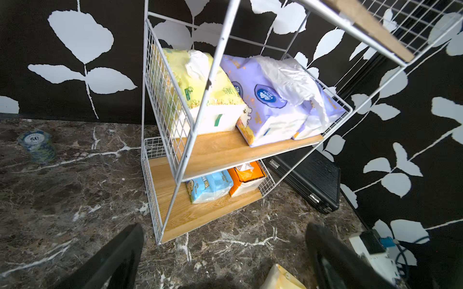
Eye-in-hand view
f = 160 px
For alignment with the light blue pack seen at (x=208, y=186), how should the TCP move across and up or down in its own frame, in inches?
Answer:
You'd move 1.7 inches left and 6.8 inches down.
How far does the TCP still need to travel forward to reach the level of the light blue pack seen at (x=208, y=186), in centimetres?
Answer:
23.1 centimetres.
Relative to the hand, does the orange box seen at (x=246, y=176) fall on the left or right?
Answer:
I'd say right.
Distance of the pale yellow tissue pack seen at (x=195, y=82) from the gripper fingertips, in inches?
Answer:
Distance is 5.8 inches.
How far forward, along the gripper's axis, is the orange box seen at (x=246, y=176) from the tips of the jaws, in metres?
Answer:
It's 0.270 metres.
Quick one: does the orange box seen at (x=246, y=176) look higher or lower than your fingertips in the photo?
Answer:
The orange box seen at (x=246, y=176) is higher in the photo.
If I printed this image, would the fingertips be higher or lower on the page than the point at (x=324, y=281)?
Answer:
The fingertips are higher in the image.
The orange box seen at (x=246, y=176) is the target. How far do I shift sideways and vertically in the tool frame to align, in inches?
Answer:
It's 2.0 inches right and 7.0 inches down.
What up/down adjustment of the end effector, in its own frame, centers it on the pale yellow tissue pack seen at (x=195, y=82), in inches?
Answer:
The gripper should go 2.4 inches up.
